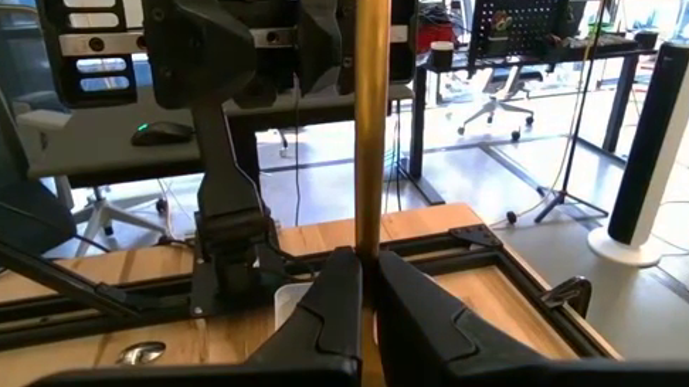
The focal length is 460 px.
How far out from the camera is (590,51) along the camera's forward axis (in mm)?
2264

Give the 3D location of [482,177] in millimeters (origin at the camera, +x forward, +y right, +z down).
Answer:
(2820, 843, -96)

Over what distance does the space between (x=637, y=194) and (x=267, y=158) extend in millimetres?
2126

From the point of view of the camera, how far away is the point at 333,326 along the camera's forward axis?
67mm

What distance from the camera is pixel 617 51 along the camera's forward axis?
7.790 feet

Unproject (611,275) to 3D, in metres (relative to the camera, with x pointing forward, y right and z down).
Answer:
(1.974, 1.139, 0.351)

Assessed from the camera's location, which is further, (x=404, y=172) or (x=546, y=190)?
(x=404, y=172)

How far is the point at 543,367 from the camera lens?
3.9 centimetres

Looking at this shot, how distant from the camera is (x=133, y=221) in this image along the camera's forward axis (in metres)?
2.16

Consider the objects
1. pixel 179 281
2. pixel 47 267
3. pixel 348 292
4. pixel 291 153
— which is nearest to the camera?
pixel 348 292

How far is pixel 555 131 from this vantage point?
348.5cm

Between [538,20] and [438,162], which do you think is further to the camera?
[438,162]

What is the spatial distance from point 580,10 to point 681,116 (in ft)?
2.73

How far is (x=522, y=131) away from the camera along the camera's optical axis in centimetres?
344.6

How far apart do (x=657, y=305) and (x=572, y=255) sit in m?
0.38

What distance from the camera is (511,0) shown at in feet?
6.69

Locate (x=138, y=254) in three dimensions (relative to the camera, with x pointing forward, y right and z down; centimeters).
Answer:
(70.8, -32.3, 9.5)

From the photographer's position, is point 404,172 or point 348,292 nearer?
point 348,292

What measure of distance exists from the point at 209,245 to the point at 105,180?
47.7 centimetres

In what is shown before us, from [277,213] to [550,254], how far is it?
135.8 centimetres

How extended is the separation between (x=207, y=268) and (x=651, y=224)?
2.10 meters

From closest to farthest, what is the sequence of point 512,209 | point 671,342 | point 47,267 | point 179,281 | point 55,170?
point 47,267 → point 179,281 → point 55,170 → point 671,342 → point 512,209

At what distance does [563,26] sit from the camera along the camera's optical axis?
215.9 centimetres
